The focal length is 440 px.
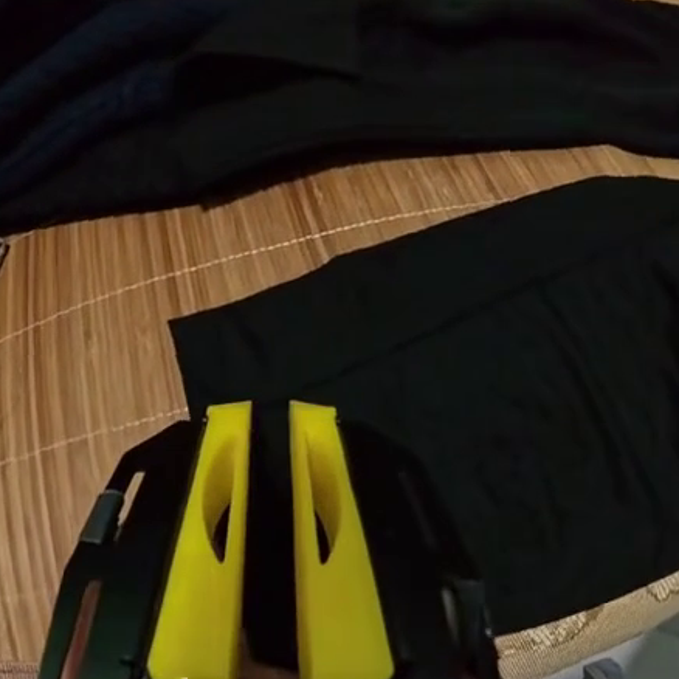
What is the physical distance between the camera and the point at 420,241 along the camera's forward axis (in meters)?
0.305

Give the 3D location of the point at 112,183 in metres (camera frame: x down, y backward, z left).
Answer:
(-0.127, -0.302, 0.168)

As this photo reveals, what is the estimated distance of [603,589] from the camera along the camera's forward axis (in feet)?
0.745

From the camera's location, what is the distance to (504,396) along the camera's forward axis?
263 millimetres

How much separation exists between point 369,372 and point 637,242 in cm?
24.1

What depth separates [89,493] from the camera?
23.6cm

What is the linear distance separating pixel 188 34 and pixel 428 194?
0.228 m

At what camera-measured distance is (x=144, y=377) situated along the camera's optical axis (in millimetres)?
267

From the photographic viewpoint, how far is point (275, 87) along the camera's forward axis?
12.41 inches

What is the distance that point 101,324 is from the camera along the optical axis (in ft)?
0.922

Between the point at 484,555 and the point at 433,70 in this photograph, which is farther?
the point at 433,70

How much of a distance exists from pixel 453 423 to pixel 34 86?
37.7 centimetres

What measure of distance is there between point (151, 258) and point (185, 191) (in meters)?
0.056

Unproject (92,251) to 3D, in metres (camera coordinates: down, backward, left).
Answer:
(-0.074, -0.304, 0.186)

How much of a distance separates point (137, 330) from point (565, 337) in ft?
0.940

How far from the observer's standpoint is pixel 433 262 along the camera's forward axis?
0.297 metres

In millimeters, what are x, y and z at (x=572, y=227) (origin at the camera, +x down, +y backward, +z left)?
(-89, -311, -177)

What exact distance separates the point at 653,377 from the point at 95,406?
1.255 feet

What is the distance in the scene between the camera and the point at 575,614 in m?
0.226
